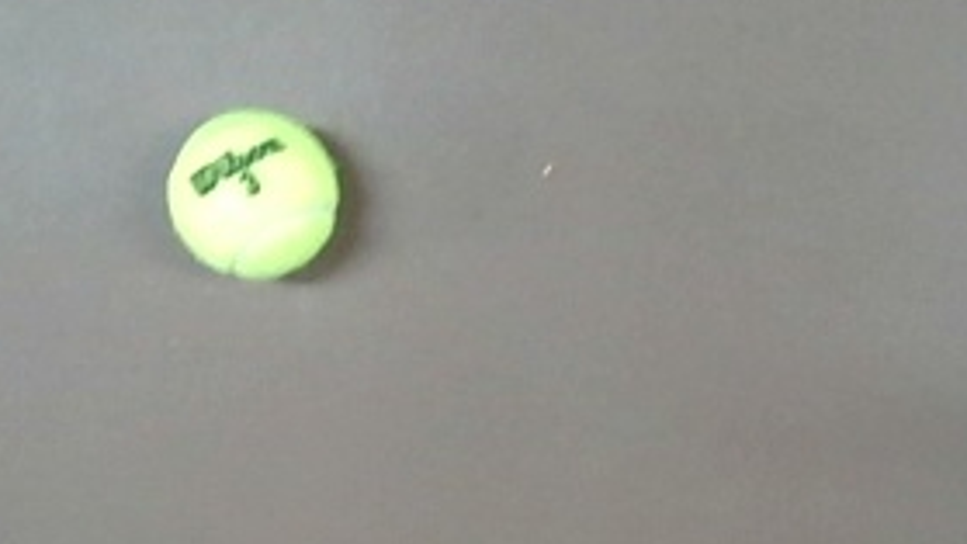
Question: To grasp the ball at pixel (251, 178), what opening width is needed, in centimeters? Round it.
Answer: 7 cm.

